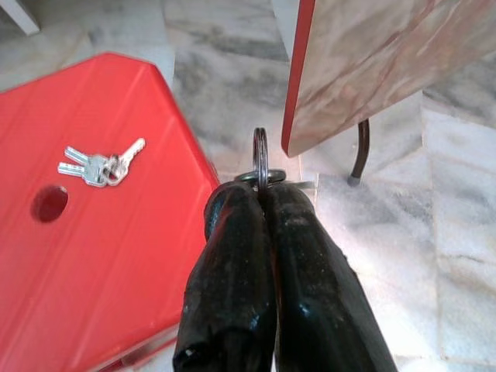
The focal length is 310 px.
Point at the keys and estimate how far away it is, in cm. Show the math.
Position in the image: (101, 164)
Edges: (58, 170), (130, 161)
Size in pixels = sqrt((130 - 58)^2 + (170 - 161)^2) = 73 px
True size: about 6.4 cm
Distance from the camera = focal length * true size / size in pixels = 310 * 6.4 / 73 = 27.2 cm
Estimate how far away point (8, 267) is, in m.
0.245
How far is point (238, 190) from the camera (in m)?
0.082
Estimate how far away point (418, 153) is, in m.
0.762
